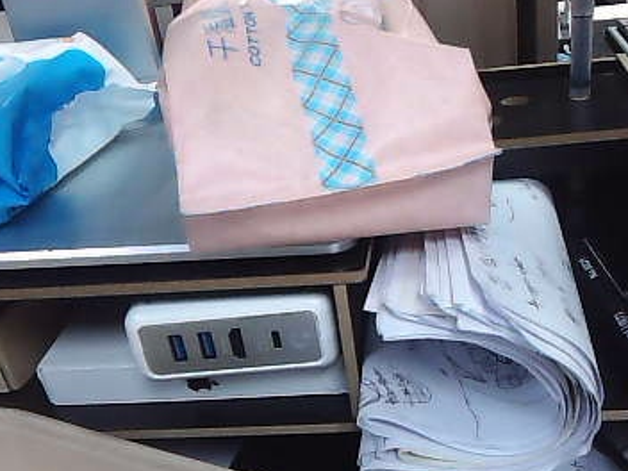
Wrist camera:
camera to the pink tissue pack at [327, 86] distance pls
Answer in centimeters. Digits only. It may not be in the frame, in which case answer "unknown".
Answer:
27.2
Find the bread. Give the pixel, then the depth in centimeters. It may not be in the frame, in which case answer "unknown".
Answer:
unknown
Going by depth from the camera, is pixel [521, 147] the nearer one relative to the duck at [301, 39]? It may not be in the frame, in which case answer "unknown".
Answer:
unknown
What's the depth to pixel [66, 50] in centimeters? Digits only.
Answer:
36.4
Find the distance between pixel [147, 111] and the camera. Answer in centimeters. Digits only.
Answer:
40.5
